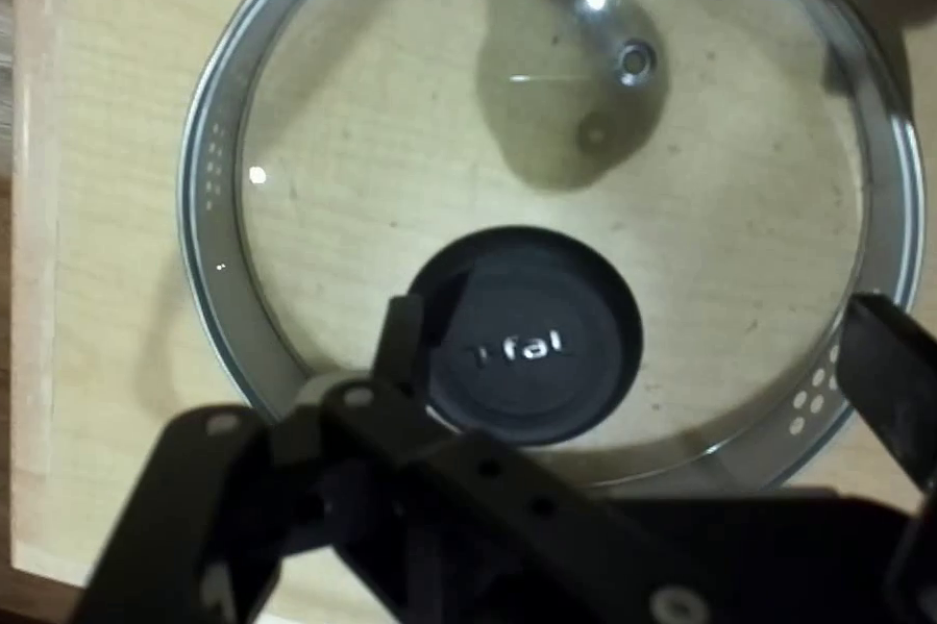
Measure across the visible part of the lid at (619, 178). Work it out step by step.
Actual size ≈ 19.7 cm
Endpoints: (185, 176), (918, 181)
Size in the image = √((918 − 185)² + (181 − 176)²) = 733 px
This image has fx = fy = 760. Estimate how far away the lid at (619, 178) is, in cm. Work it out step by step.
Depth = focal length × actual size ÷ size in the image = 760 × 19.7 ÷ 733 = 20.4 cm
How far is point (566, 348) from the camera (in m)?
0.16
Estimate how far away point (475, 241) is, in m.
0.16
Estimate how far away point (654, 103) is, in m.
0.22
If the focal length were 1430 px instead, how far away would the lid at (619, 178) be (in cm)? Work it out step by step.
Depth = focal length × actual size ÷ size in the image = 1430 × 19.7 ÷ 733 = 38.4 cm
